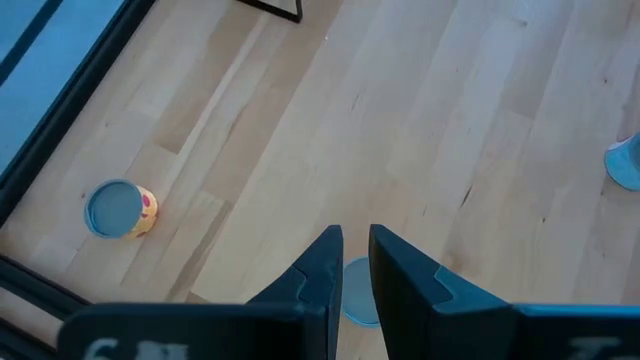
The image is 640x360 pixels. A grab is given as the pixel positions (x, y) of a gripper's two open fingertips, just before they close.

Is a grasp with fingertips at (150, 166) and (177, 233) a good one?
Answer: No

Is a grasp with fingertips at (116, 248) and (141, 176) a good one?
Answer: Yes

